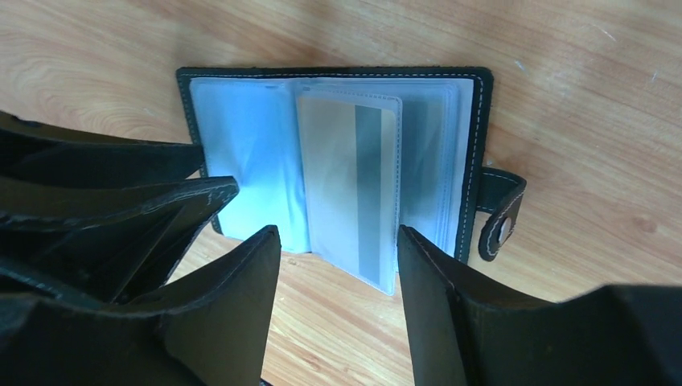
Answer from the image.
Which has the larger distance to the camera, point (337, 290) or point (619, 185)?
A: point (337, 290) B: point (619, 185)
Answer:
A
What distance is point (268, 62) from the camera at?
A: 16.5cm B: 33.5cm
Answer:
A
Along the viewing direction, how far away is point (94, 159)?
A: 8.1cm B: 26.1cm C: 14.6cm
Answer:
C
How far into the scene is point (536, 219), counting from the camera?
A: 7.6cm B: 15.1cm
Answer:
B
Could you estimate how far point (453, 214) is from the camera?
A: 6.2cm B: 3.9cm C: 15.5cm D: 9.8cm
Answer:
C
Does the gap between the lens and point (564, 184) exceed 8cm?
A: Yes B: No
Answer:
A
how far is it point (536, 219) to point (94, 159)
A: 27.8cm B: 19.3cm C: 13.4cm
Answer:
B
